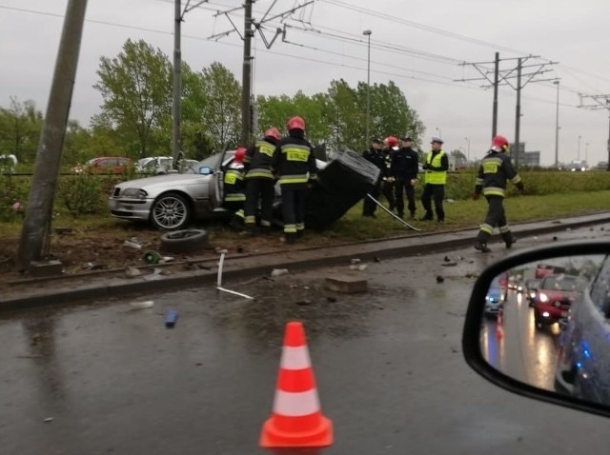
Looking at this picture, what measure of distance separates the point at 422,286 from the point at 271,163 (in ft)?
11.8

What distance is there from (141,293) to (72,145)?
12545 mm

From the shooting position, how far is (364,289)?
24.9 ft

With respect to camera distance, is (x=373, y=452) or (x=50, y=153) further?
(x=50, y=153)

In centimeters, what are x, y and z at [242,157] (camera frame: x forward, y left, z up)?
(1088, 109, 123)

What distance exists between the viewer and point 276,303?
6.97m

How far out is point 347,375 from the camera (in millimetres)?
4555

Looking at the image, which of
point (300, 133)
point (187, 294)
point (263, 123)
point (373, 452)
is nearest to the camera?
point (373, 452)

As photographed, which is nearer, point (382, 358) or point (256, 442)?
point (256, 442)

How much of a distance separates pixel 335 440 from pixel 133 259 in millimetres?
6024

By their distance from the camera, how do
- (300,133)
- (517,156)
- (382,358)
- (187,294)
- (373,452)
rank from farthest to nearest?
(517,156) > (300,133) > (187,294) > (382,358) > (373,452)

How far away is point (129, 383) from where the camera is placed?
14.5 feet

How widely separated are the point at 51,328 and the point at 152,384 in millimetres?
2092

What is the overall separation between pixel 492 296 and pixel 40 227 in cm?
686

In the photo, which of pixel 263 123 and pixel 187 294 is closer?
pixel 187 294

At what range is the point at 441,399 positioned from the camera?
13.2 feet

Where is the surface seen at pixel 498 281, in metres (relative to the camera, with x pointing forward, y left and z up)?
(2.11, -0.65, -0.18)

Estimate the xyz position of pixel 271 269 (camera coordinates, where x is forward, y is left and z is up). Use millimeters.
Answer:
(8742, 475, -596)

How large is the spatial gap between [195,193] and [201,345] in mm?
5982

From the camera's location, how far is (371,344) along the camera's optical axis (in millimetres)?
5375

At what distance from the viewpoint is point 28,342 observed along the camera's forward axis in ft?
18.1

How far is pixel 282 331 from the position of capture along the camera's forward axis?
228 inches

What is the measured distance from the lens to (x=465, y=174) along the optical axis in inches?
907
